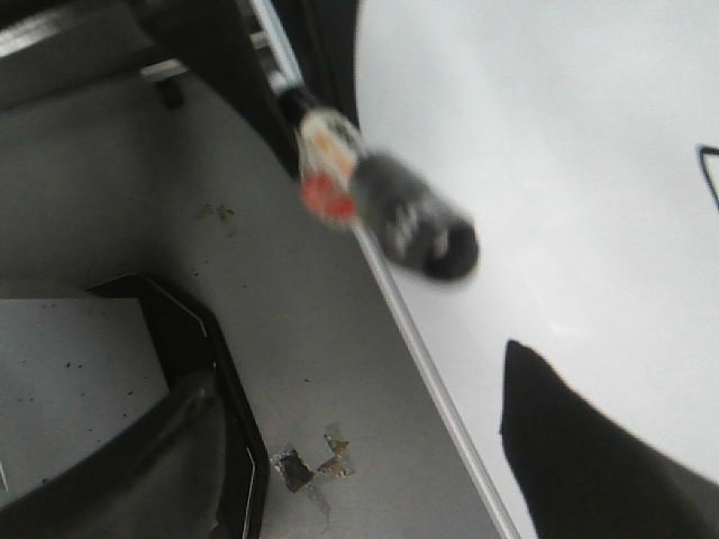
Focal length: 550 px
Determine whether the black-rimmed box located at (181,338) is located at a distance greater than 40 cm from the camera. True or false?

True

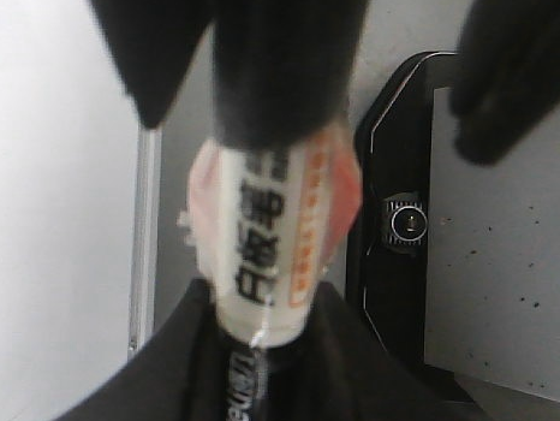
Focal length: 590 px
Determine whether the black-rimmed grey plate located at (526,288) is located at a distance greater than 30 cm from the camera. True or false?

True

